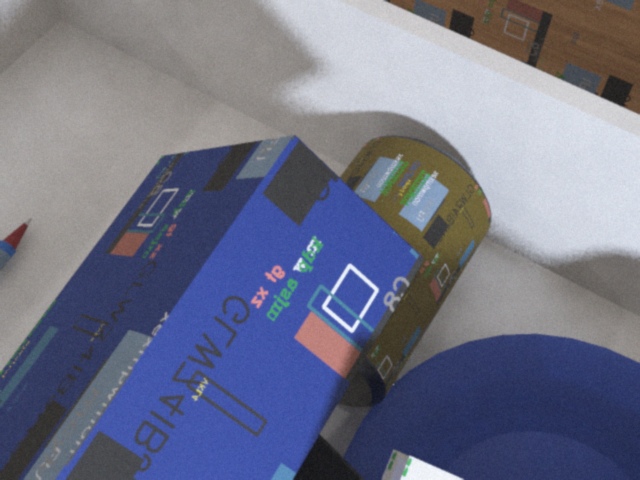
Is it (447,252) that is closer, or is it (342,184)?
(342,184)

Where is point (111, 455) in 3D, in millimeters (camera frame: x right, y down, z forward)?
(-57, 59, 238)

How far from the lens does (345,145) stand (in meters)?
0.466

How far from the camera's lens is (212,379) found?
0.833ft

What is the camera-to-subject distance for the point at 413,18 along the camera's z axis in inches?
14.91

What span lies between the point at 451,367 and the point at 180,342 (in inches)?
7.15

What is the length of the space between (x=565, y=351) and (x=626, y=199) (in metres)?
0.076

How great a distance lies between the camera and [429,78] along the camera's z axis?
0.389 m

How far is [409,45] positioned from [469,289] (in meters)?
0.132

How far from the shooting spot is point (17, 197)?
18.38 inches

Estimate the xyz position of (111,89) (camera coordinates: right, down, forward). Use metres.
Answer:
(-0.122, -0.088, 0.507)

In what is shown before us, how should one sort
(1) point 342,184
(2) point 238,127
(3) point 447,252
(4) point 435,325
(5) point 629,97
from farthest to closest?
(5) point 629,97 > (2) point 238,127 > (4) point 435,325 > (3) point 447,252 > (1) point 342,184

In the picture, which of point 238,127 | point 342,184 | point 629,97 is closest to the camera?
point 342,184

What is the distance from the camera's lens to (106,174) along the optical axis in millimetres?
476

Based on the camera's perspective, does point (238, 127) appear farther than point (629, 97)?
No

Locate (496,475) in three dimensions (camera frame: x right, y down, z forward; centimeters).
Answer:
(7.9, 10.6, 38.8)

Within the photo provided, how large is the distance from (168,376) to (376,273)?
78mm

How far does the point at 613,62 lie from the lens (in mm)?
737

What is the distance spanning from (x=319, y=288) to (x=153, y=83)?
27.8 cm

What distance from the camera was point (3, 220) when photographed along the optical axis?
459 mm

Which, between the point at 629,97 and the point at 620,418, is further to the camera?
the point at 629,97

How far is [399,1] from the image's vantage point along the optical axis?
2.679 ft
